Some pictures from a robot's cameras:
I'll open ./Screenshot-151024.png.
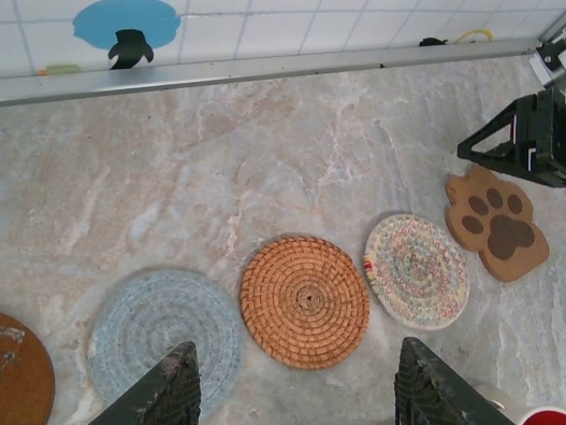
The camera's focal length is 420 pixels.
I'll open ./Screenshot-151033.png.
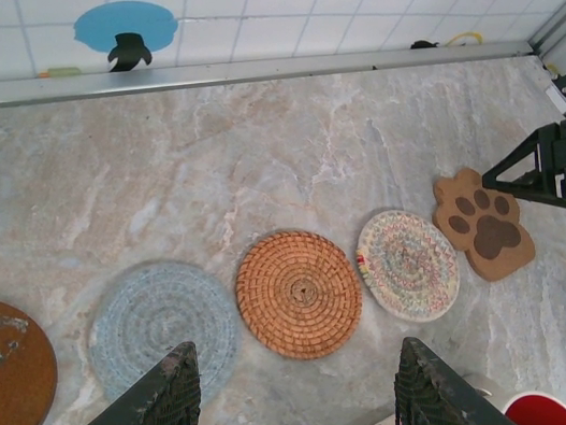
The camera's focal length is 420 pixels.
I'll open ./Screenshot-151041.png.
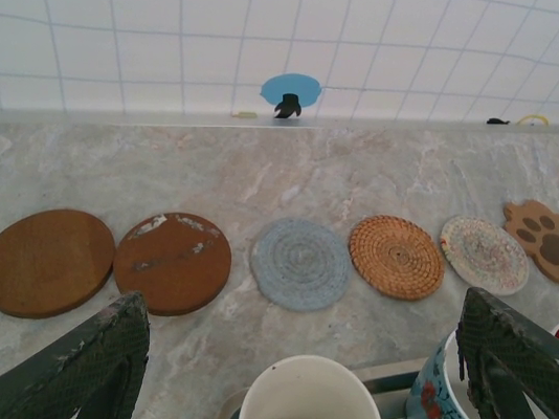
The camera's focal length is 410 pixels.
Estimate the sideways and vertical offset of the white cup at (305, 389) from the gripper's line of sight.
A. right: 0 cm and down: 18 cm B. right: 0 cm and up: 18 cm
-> A. right: 0 cm and down: 18 cm
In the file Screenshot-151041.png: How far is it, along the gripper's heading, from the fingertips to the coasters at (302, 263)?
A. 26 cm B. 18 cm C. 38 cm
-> A. 26 cm
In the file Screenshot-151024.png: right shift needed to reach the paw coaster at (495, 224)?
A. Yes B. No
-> A. Yes
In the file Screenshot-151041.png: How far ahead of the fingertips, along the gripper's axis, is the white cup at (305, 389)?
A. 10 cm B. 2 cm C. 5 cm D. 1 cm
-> A. 10 cm
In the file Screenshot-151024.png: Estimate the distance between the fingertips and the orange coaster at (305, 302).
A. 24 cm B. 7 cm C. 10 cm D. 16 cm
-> A. 24 cm
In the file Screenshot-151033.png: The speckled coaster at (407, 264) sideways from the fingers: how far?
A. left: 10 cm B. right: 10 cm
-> B. right: 10 cm
